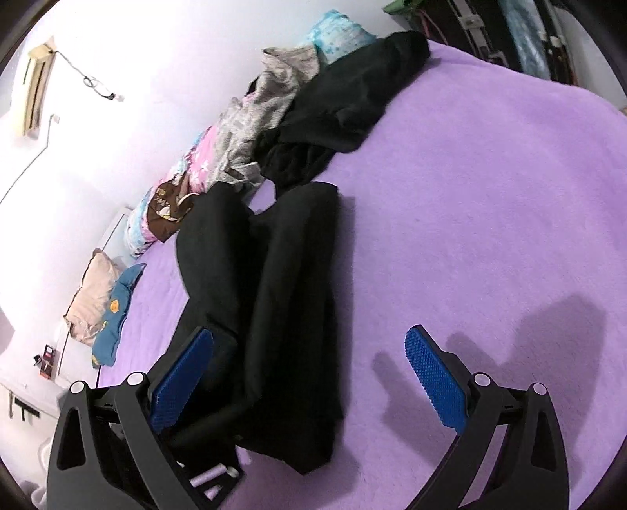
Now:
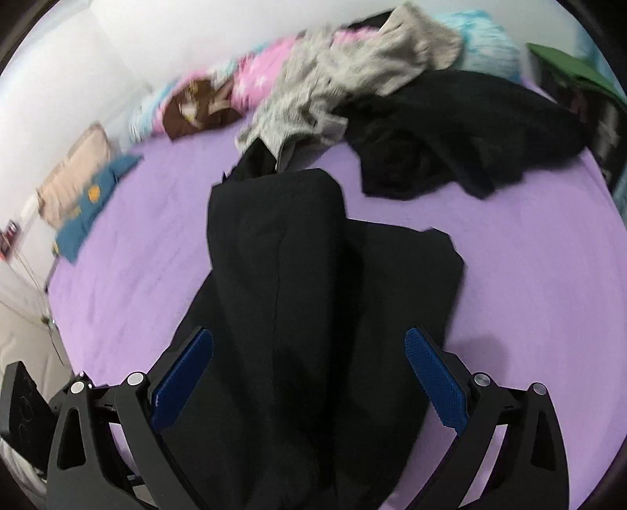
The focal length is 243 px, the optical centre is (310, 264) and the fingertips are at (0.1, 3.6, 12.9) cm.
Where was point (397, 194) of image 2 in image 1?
[296, 186]
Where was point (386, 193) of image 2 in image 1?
[289, 191]
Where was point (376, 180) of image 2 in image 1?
[280, 186]
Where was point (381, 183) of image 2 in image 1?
[284, 186]
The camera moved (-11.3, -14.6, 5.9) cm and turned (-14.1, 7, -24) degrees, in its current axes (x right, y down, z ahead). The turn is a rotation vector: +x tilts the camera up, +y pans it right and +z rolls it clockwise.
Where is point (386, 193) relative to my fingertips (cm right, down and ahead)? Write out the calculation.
In image 1: (289, 191)
Lens distortion: small
With the camera's turn undone = (289, 191) rotated by (14.1, -7, 24) degrees = (305, 110)
Parallax in y = 110 − 193 = -83 px
Pixels from centre = 110 − 264 = -154 px
Depth = (focal length × move down − pixels from centre × move ahead) / parallax = (243 × (-14.6) − (-154) × 5.9) / (-83) = (-3547.8 − (-908.6)) / (-83) = -2639.2 / (-83) = 31.8 cm
Right of the camera ≈ 10.6 cm
Down from the camera ≈ -9.9 cm
Offset = (right, down, depth) − fingertips = (10.6, -9.9, 31.8) − (0.1, 3.6, 12.9) = (10.5, -13.5, 18.9) cm
Between the fingers? no
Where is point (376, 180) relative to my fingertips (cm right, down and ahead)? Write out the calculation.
In image 1: (280, 186)
Lens distortion: small
With the camera's turn undone = (280, 186) rotated by (14.1, -7, 24) degrees = (298, 99)
Parallax in y = 99 − 180 = -81 px
Pixels from centre = 99 − 264 = -165 px
Depth = (focal length × move down − pixels from centre × move ahead) / parallax = (243 × (-14.6) − (-165) × 5.9) / (-81) = (-3547.8 − (-973.5)) / (-81) = -2574.3 / (-81) = 31.8 cm
Right of the camera ≈ 9.3 cm
Down from the camera ≈ -11.8 cm
Offset = (right, down, depth) − fingertips = (9.3, -11.8, 31.8) − (0.1, 3.6, 12.9) = (9.2, -15.4, 18.9) cm
Between the fingers? no
